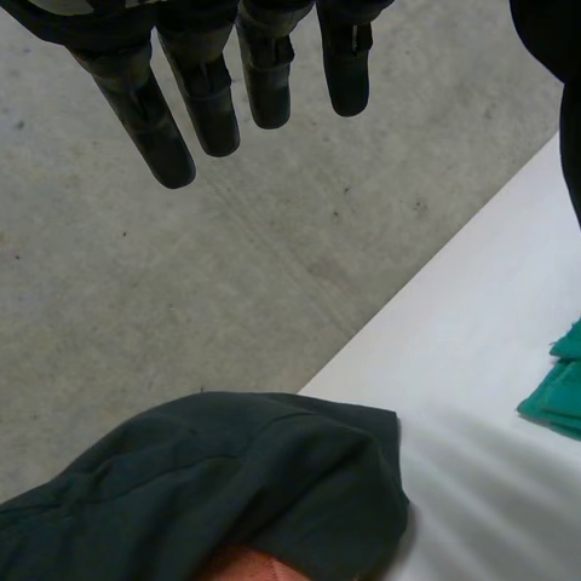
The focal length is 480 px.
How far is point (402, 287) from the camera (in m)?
0.742
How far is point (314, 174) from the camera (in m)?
0.693
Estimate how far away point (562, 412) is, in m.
0.284
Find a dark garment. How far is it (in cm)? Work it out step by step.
Location: (217, 485)
Endpoints: (38, 486), (401, 486)
Size in the image = 401 − 38 = 363 px
Actual size ≈ 20.9 cm
Depth = focal length × actual size / size in the image = 480 × 20.9 / 363 = 27.6 cm
